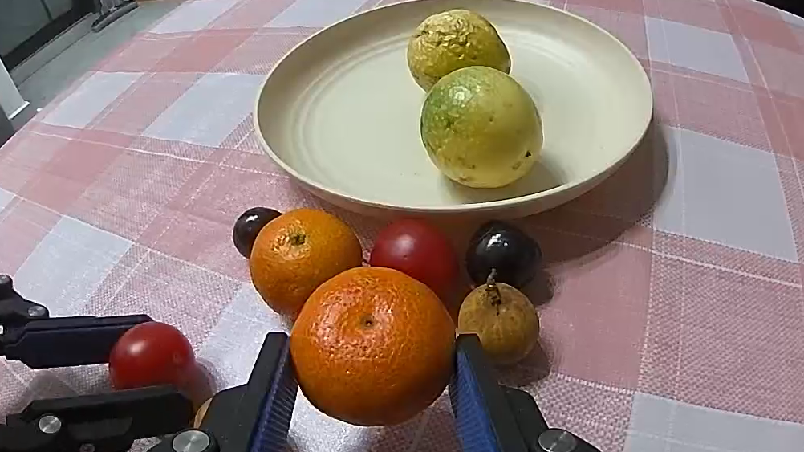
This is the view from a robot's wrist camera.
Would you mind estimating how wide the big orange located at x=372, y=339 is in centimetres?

about 3.5 cm

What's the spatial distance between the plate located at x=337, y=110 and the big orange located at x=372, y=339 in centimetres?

about 18.4 cm

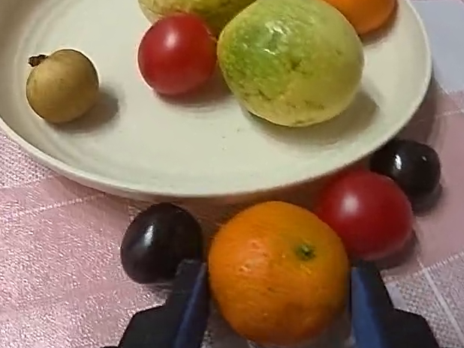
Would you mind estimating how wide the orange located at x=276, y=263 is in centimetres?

about 3.7 cm

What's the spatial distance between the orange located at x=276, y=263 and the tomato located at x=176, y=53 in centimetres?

about 9.2 cm

